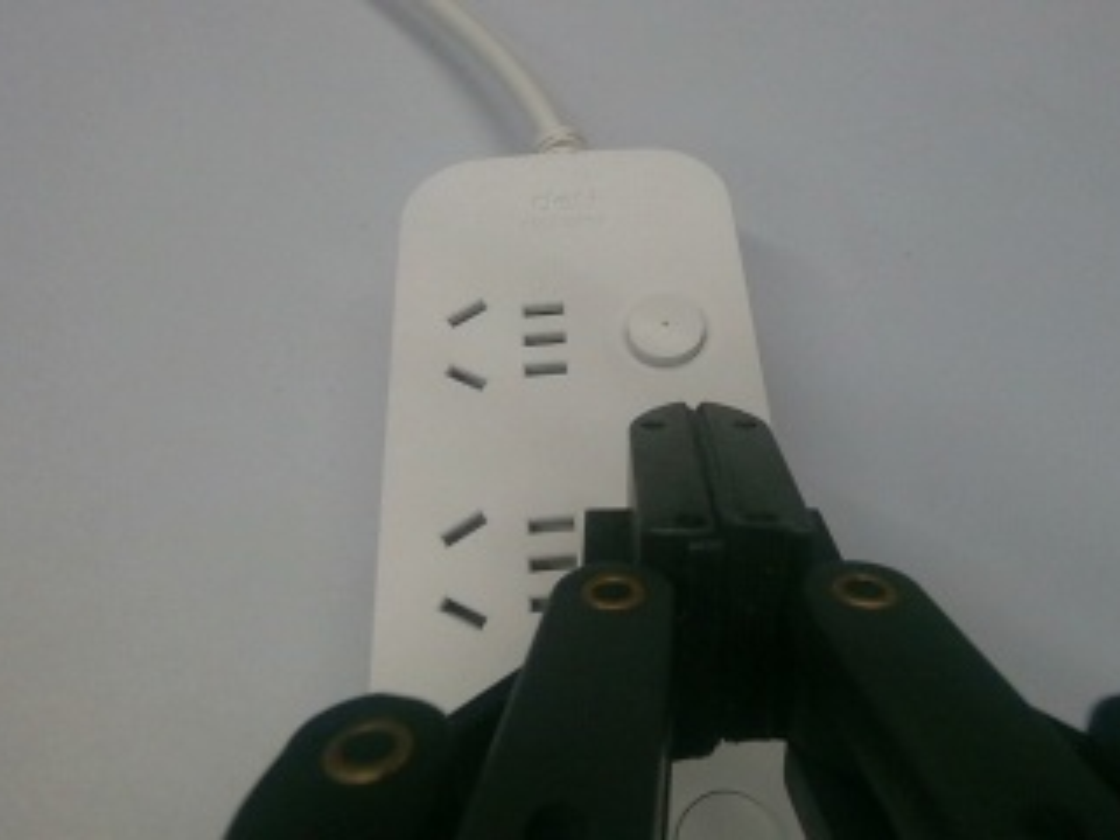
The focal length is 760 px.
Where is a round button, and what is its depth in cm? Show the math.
Location: (666, 320)
Endpoints: (628, 330), (705, 330)
Span in the image = 705 − 628 = 77 px
Physical span ≈ 1.4 cm
Depth = focal length × physical span / span in the image = 760 × 1.4 / 77 = 13.8 cm
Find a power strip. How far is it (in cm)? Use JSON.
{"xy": [572, 309], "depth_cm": 14.1}
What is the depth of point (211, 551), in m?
0.153
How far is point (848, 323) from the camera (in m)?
0.176
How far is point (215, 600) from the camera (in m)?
0.149
